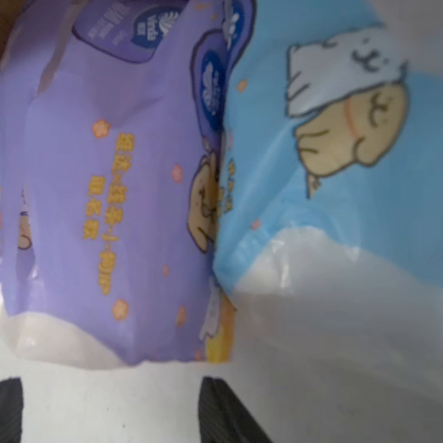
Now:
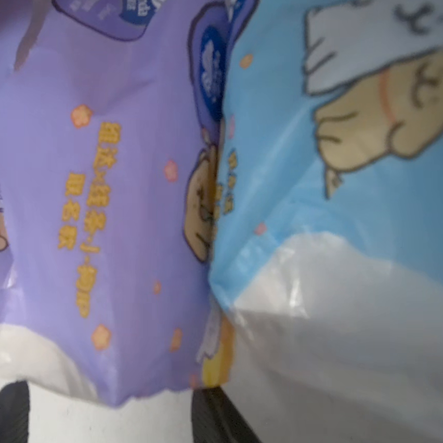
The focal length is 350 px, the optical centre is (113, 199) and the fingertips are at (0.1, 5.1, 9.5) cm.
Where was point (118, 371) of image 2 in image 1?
[134, 337]
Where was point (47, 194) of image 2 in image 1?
[72, 195]
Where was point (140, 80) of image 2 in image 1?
[151, 98]
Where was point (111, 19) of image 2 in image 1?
[124, 44]
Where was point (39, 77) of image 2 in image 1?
[63, 97]
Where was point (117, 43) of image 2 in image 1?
[129, 65]
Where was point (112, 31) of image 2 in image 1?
[125, 54]
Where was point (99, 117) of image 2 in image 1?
[115, 129]
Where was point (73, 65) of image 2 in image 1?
[92, 86]
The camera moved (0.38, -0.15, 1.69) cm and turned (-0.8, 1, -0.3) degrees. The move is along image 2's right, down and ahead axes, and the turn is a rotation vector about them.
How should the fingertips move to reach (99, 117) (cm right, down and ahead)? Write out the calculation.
In image 1: (115, 129)
Lens distortion: small, but non-square pixels can throw off triangulation
Depth by eye ≈ 8.8 cm
Right of the camera ≈ -0.4 cm
Down from the camera ≈ -1.9 cm
From the fingertips = (right, down, depth) − fingertips = (-0.4, -1.9, 8.8) − (0.1, 5.1, 9.5) = (-0.5, -7.0, -0.7) cm
If I closed now, would that point be between the fingertips? no
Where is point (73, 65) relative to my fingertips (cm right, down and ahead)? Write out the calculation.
In image 1: (92, 86)
Lens distortion: small
Corrected for the turn = (92, 86) rotated by (0.8, -1, 0.3) degrees = (86, 80)
Parallax in y = 80 − 65 = 15 px
Pixels from centre = 80 − 199 = -119 px
Depth = (focal length × move down − pixels from centre × move ahead) / parallax = (350 × (-0.15) − (-119) × 1.69) / 15 = (-52.5 − (-201.11)) / 15 = 148.61 / 15 = 9.9 cm
Right of the camera ≈ -1.1 cm
Down from the camera ≈ -3.5 cm
From the fingertips = (right, down, depth) − fingertips = (-1.1, -3.5, 9.9) − (0.1, 5.1, 9.5) = (-1.2, -8.6, 0.4) cm
If I closed now, would that point be between the fingertips? no
